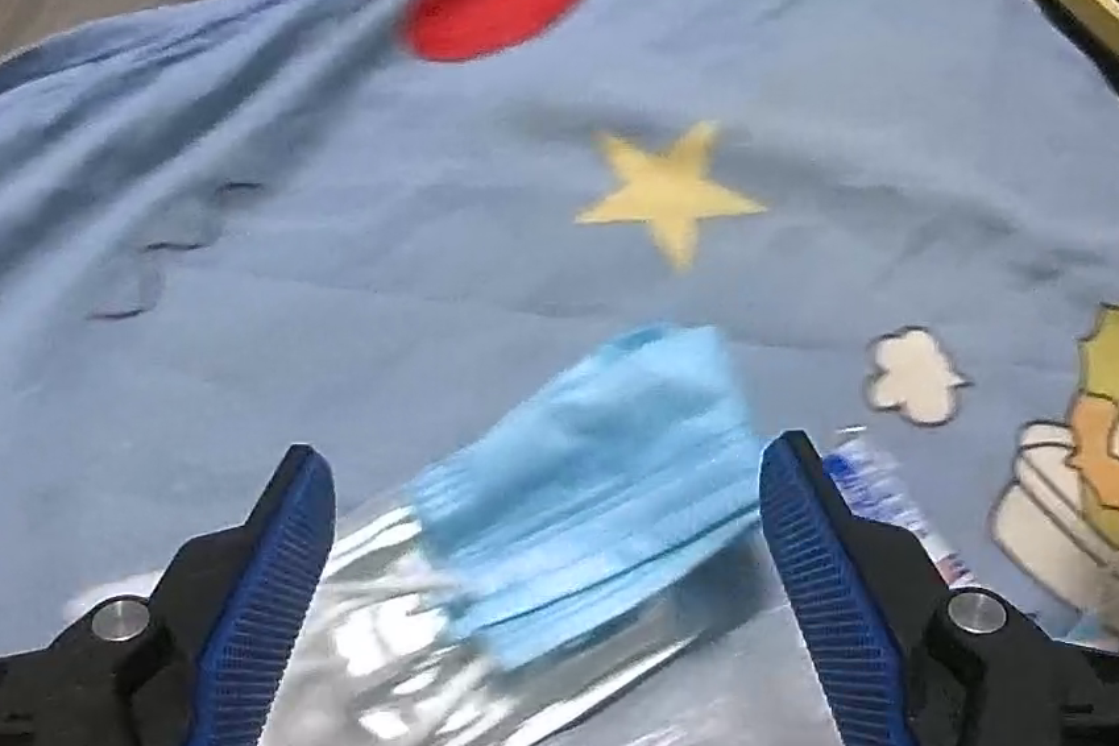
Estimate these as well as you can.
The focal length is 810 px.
A gripper closing on the light blue face mask at (x=625, y=473) needs an opening of about 5.0 centimeters.
The longest visible dimension of the light blue face mask at (x=625, y=473) is 7.3 centimeters.
As the crow flies, the light blue face mask at (x=625, y=473) to the blue cartoon-print blanket at (x=339, y=206) is 11.7 centimeters.
Relative to the camera, the blue cartoon-print blanket at (x=339, y=206) sits at a depth of 22.9 centimeters.
The estimated depth of the light blue face mask at (x=625, y=473) from the camera is 16.4 centimeters.
